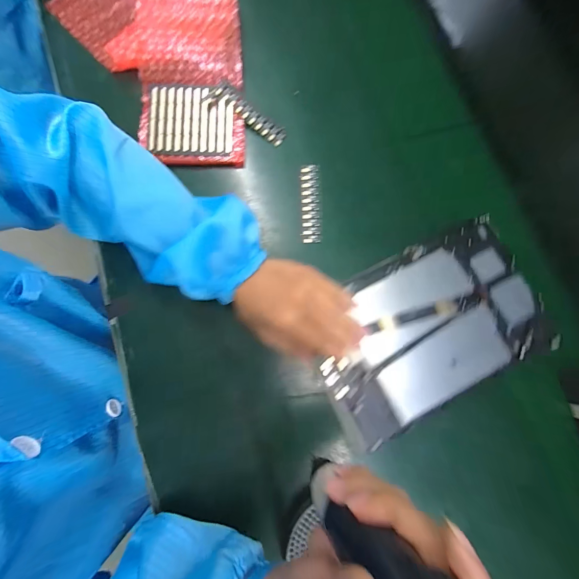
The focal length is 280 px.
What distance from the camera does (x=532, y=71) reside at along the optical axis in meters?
0.59

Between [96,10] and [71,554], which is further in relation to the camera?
[96,10]

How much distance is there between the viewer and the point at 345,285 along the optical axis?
29.0cm

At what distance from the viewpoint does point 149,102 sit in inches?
13.27

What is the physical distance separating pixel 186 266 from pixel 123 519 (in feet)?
0.89

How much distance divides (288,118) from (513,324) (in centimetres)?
59.7

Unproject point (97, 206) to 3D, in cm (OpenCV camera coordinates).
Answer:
(-17.7, -7.7, 26.1)

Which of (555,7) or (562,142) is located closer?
(555,7)

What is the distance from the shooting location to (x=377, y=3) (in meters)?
0.45

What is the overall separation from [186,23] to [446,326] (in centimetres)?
46.5

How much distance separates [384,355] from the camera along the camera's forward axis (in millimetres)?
286

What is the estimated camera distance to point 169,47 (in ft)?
1.11

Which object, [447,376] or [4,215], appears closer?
[4,215]

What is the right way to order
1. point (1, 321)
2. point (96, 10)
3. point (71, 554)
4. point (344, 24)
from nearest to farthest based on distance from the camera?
point (1, 321), point (71, 554), point (96, 10), point (344, 24)

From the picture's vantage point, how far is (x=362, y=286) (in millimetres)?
295

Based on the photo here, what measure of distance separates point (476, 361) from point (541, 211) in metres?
0.74

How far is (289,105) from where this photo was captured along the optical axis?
633 millimetres

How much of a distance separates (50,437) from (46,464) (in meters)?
0.02

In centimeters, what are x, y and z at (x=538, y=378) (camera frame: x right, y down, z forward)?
(28.1, 10.0, 32.0)

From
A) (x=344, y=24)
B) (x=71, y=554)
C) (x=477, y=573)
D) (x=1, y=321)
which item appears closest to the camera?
(x=477, y=573)

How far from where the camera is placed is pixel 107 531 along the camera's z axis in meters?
0.27

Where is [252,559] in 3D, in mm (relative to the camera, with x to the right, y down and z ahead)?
(-28, 202, 212)

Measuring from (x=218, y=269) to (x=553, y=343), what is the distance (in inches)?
13.44
